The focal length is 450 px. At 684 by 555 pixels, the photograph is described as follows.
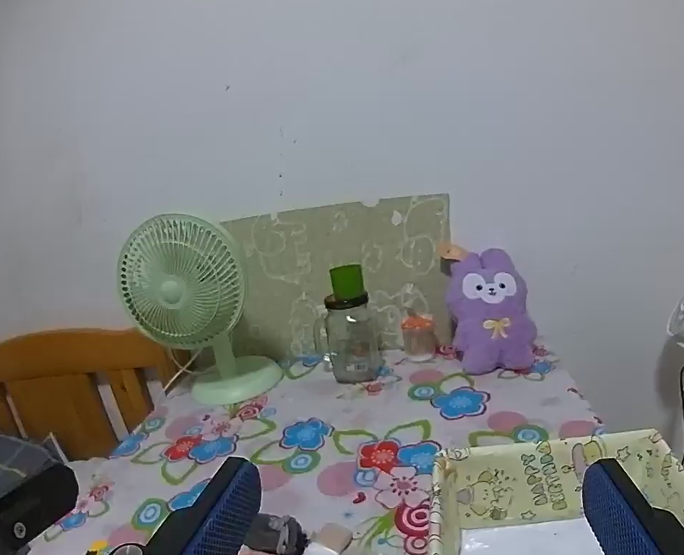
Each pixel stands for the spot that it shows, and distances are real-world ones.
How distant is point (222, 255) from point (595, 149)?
2.186 ft

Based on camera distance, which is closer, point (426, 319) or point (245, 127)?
point (426, 319)

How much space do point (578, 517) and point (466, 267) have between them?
49.2 cm

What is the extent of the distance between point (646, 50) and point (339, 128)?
616 millimetres

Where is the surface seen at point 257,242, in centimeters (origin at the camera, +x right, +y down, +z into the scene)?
(-16.2, -6.8, 84.2)

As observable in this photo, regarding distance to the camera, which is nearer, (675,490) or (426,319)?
(675,490)

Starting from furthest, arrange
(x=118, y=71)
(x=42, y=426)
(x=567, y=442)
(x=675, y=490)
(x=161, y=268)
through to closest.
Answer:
(x=42, y=426), (x=118, y=71), (x=161, y=268), (x=567, y=442), (x=675, y=490)

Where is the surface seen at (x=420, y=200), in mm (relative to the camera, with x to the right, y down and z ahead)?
(135, -139, 780)

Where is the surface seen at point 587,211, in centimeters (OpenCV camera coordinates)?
(44.4, -13.6, 72.9)

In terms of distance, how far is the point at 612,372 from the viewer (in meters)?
0.78

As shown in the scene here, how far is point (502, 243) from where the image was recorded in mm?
770

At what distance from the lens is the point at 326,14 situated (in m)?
0.73

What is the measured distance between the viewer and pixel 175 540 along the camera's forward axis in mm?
72

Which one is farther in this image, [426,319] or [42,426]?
[42,426]

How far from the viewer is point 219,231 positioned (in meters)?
0.63

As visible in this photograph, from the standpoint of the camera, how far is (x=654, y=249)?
71.7 centimetres

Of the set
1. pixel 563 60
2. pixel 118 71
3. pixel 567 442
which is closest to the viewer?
pixel 567 442

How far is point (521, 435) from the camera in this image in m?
0.48

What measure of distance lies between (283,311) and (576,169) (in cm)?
61.3

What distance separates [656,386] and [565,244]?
39.7cm

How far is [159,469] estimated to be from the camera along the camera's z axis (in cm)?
53.8

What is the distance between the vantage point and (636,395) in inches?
30.71

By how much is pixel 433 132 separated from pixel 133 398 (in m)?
0.84
